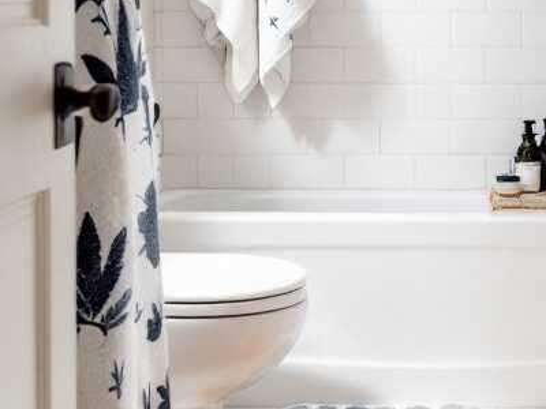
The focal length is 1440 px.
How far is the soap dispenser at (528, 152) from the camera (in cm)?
420.3
